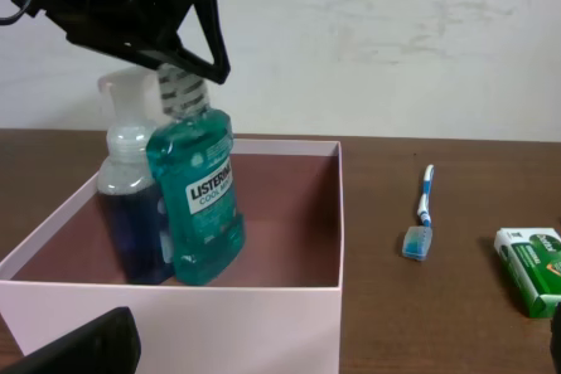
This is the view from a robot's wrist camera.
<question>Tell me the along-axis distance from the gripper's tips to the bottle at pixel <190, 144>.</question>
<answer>Estimated 0.196 metres.</answer>
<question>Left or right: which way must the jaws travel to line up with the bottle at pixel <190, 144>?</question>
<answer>Left, I think.</answer>
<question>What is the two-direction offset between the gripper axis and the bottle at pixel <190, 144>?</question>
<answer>Go 0.101 metres to the left and 0.024 metres down.</answer>
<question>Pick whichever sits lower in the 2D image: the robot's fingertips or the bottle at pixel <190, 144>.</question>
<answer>In the 2D image, the robot's fingertips appear lower than the bottle at pixel <190, 144>.</answer>
